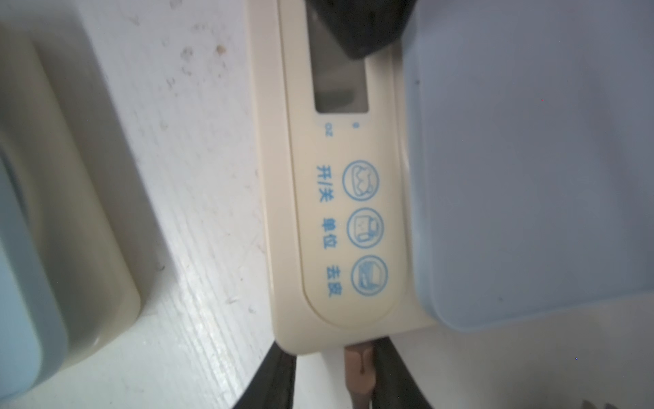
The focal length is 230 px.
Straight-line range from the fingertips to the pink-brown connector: 0.8 inches.
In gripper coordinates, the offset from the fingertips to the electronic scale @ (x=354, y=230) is 0.3 inches right, 1.9 inches up and 0.1 inches back.
